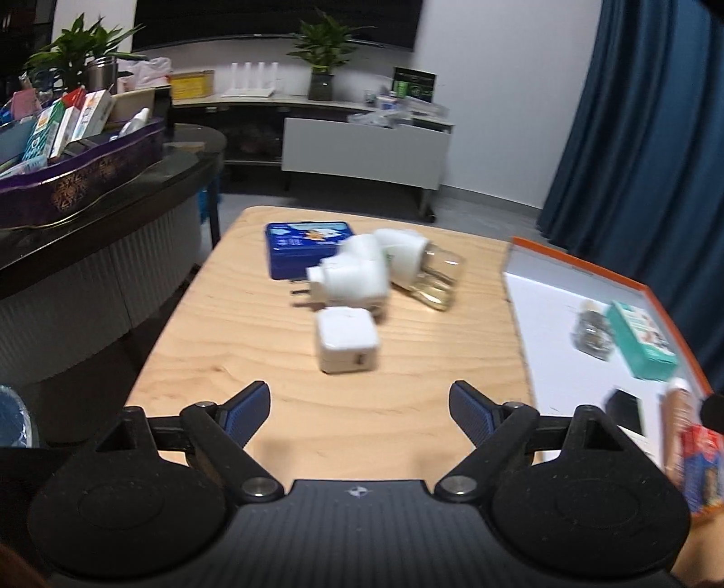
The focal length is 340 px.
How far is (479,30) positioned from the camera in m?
1.13

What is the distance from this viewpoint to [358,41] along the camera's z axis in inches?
45.57

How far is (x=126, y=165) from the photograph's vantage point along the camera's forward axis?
30.3 centimetres

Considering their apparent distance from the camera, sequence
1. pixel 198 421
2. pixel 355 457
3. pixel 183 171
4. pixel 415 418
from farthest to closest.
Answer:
pixel 183 171 > pixel 415 418 > pixel 355 457 > pixel 198 421

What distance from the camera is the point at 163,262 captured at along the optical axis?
0.45 m

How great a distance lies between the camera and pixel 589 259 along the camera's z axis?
1309mm

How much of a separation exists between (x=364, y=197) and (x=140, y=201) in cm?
131.3

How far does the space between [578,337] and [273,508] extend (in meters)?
0.34

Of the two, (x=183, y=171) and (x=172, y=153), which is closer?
(x=183, y=171)

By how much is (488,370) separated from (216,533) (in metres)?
0.25

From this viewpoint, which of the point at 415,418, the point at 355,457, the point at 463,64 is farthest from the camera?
the point at 463,64

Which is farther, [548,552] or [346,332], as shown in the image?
[346,332]

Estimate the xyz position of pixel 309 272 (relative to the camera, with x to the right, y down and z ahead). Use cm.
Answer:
(-4.1, -2.9, 26.8)

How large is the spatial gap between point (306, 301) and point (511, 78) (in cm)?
170.1

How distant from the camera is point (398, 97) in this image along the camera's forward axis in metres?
1.31

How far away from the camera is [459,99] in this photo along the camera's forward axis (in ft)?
4.56

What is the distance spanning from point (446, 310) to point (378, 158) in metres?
1.02

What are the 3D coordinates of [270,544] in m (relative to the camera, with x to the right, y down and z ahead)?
(-0.015, 0.038, 0.043)

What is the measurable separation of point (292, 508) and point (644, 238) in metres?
1.54

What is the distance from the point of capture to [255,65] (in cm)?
120.5

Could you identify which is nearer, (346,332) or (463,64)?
(346,332)

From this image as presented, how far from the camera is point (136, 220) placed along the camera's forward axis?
0.970 ft

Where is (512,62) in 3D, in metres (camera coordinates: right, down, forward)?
(0.745, -1.221, 1.210)
